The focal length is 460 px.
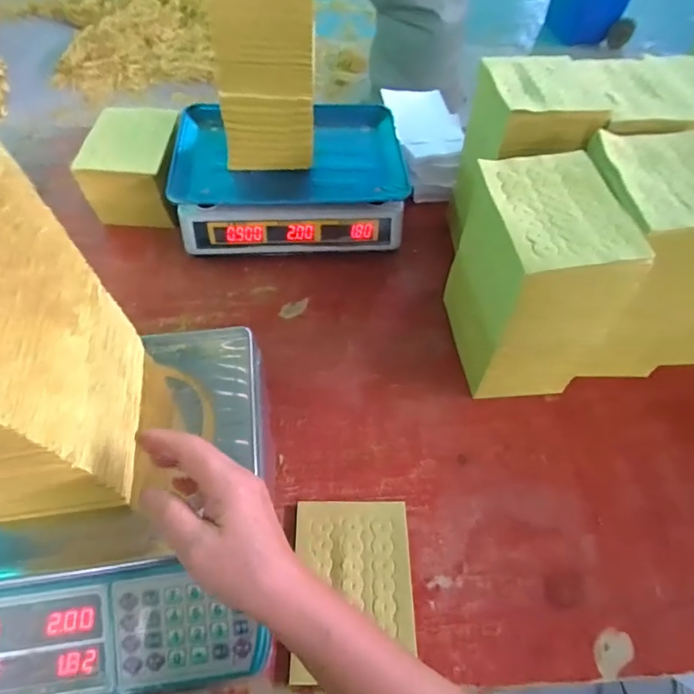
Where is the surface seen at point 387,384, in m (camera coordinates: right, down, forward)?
(0.052, 0.049, 0.601)

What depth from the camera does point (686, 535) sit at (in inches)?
20.10

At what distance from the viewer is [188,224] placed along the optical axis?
25.35 inches

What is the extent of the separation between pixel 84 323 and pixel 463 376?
434 millimetres

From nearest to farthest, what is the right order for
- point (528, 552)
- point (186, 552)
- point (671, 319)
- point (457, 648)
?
point (186, 552) < point (457, 648) < point (528, 552) < point (671, 319)

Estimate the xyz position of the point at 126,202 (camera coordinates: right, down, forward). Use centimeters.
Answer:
(-32.3, -21.1, 67.8)

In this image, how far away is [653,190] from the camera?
0.465 meters

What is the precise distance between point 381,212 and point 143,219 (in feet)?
1.177

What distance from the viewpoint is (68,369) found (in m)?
0.331

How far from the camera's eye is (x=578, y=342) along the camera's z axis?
504 mm

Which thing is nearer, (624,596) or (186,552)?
(186,552)

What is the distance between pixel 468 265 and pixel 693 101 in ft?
1.083

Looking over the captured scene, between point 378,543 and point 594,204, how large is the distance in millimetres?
402

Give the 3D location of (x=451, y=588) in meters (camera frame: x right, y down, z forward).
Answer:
(0.105, 0.243, 0.467)

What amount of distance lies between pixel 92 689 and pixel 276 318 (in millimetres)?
430

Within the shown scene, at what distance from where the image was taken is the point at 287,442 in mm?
547

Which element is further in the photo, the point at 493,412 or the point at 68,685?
the point at 493,412

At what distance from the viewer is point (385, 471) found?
532 millimetres

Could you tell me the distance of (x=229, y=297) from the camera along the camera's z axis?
0.666 m

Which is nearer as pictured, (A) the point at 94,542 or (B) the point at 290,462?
(A) the point at 94,542

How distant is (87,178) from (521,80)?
58.7 centimetres

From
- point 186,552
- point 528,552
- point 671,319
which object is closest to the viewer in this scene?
point 186,552

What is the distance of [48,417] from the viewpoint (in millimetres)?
301
